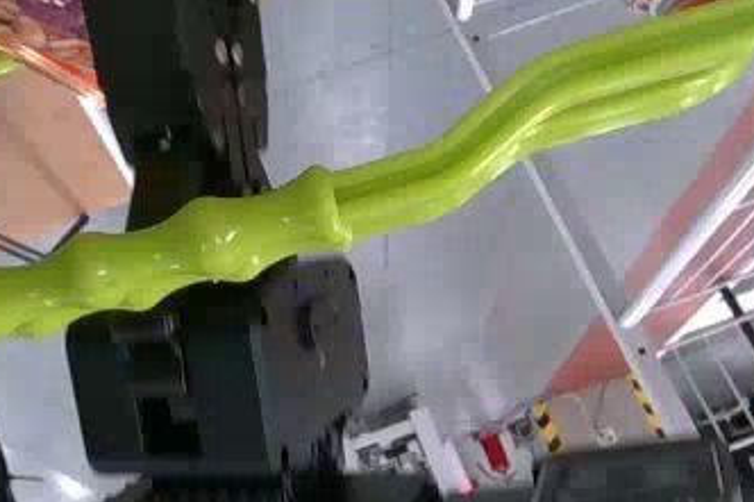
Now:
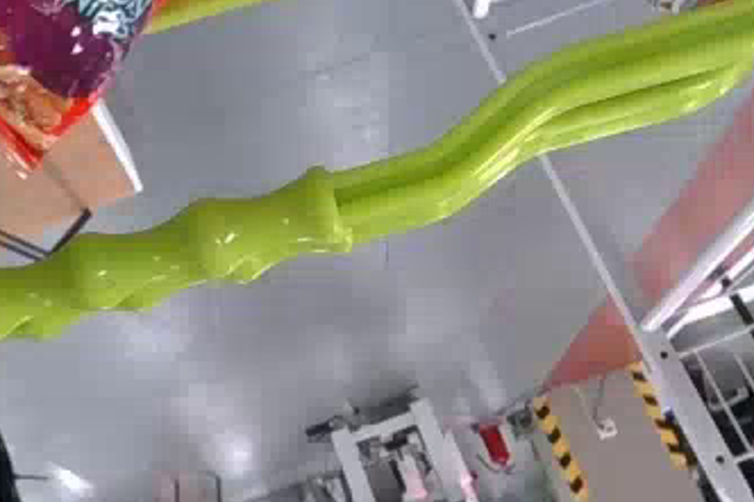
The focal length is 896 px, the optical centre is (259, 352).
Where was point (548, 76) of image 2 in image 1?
moved
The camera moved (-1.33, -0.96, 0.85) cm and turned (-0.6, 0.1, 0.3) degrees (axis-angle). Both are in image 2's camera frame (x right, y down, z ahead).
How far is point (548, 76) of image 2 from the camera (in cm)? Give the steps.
Same point in image 1: it moved, so can't triangulate
Depth by eye: about 17.5 cm
